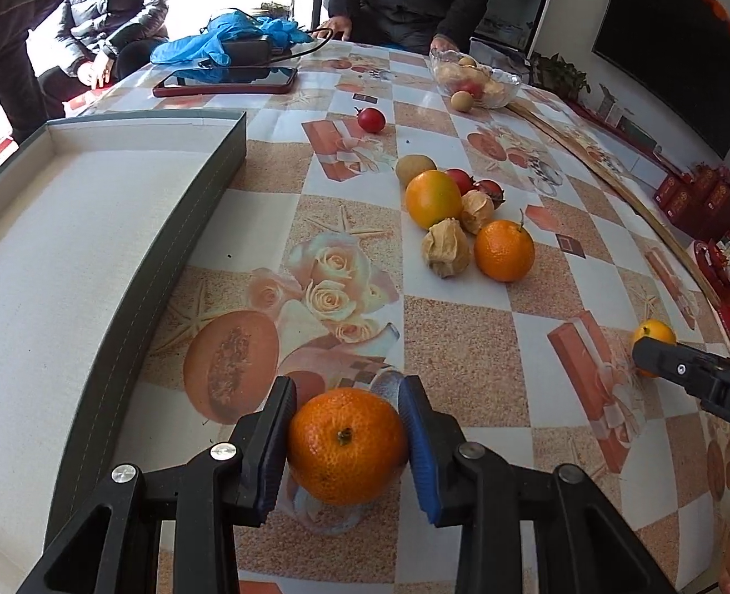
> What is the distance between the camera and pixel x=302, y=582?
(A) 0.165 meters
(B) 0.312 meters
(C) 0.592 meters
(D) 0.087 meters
(D)
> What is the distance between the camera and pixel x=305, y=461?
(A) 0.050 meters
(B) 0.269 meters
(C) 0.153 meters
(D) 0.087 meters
(D)
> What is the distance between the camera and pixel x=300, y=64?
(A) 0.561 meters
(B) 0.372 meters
(B)
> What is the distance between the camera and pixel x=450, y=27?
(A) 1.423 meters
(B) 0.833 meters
(B)
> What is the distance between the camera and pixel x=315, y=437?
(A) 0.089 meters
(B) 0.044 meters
(A)
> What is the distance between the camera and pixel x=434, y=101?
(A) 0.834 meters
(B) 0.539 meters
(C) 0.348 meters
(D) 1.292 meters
(C)
